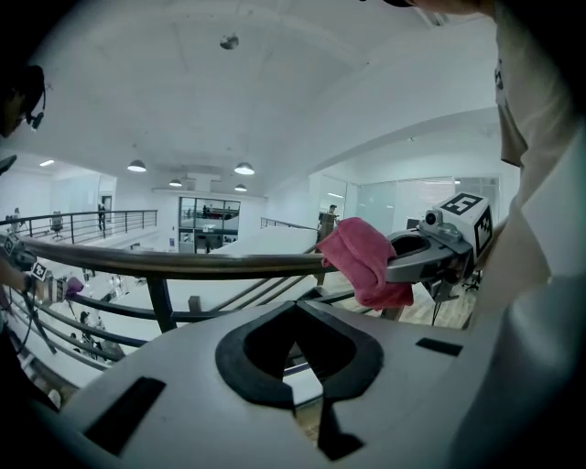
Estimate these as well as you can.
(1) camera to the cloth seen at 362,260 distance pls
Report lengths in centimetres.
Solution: 13.3 cm.
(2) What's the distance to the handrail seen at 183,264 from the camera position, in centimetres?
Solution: 37.5 cm.
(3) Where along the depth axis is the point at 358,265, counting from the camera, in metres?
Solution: 0.136 m.
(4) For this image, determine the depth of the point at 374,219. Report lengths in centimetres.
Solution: 348.8 cm.
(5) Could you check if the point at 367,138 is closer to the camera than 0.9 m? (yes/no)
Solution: No.
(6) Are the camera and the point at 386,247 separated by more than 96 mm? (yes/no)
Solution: Yes.
